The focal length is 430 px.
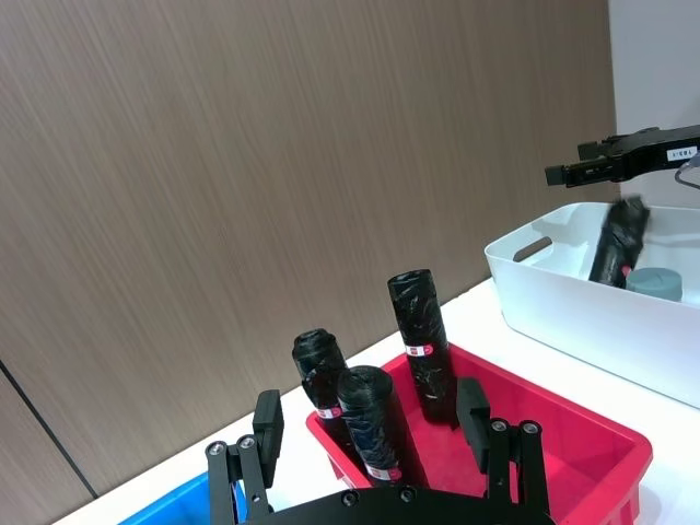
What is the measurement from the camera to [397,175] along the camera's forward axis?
620 mm

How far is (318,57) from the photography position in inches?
21.24

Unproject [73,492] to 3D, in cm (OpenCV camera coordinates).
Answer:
(-32.5, 27.6, 49.8)

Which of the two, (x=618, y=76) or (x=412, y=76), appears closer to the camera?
(x=412, y=76)

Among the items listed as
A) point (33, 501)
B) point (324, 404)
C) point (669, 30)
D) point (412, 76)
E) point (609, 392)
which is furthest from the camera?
point (669, 30)

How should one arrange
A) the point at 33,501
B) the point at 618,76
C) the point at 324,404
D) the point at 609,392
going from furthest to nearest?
the point at 618,76 → the point at 33,501 → the point at 609,392 → the point at 324,404

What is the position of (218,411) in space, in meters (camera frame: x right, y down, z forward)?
(-0.175, 0.204, 0.562)

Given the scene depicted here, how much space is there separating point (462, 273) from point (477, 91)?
287mm

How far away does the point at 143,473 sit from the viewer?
0.532 meters

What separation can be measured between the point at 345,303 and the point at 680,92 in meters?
0.647

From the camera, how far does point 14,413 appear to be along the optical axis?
458 millimetres

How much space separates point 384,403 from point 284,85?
0.402 meters

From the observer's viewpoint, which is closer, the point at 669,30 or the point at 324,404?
the point at 324,404

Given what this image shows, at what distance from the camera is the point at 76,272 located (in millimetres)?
463

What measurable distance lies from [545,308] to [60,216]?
0.539 metres

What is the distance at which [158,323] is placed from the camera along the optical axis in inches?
20.06

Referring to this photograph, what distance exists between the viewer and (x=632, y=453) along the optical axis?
0.291 metres

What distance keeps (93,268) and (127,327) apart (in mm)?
77

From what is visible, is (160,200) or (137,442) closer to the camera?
(160,200)

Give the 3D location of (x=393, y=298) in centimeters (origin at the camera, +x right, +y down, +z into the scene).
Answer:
(4.1, 4.2, 43.1)

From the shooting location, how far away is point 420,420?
1.561 feet

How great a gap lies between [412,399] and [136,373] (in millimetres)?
326

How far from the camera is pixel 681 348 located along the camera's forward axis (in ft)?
1.192
